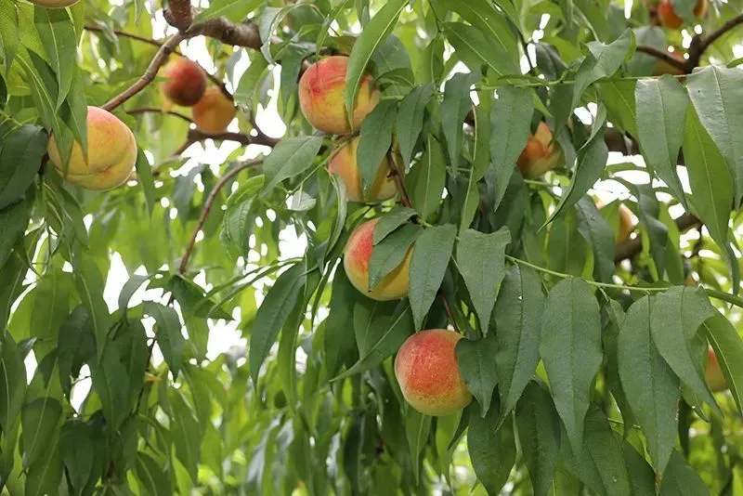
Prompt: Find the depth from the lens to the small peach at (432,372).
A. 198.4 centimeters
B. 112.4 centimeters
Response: B

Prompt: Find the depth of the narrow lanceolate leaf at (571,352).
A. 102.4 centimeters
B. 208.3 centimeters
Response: A

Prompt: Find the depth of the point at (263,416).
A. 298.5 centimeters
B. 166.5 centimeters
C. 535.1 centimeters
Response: B

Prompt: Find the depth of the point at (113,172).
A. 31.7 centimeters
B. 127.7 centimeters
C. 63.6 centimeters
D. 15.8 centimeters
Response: B

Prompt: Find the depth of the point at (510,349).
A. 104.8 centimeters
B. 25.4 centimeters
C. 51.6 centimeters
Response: A

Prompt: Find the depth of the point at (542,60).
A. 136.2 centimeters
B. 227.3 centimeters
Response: A

